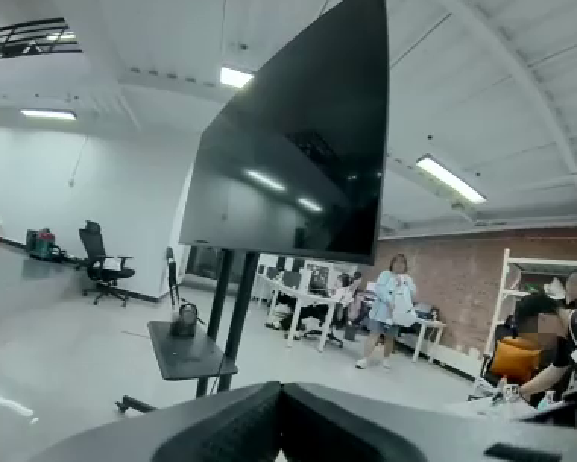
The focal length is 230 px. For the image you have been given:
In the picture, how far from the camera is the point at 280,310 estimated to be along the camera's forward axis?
3751mm

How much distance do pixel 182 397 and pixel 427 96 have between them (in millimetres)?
3211

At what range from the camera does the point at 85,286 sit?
253.1 centimetres

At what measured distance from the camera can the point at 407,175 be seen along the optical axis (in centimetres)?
316.9

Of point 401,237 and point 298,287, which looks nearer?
point 298,287

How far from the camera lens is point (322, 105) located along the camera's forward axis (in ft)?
1.54

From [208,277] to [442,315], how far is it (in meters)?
5.48

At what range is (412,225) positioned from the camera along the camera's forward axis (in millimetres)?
5397

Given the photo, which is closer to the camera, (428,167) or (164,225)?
(428,167)

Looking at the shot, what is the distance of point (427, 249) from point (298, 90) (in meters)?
5.08

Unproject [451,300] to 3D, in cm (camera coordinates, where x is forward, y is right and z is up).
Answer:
(364.3, 307.1, -118.0)

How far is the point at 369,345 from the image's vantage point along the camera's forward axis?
2.85 meters

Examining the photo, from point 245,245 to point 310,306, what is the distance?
319.7cm

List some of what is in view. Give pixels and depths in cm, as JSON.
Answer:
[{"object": "screen", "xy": [298, 134], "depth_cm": 51.4}]

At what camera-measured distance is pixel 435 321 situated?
341.8 cm

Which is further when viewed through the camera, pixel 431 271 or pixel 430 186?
pixel 431 271

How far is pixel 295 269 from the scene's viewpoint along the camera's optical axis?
11.639 ft

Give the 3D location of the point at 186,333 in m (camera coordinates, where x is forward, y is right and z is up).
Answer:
(0.803, -0.415, -0.404)
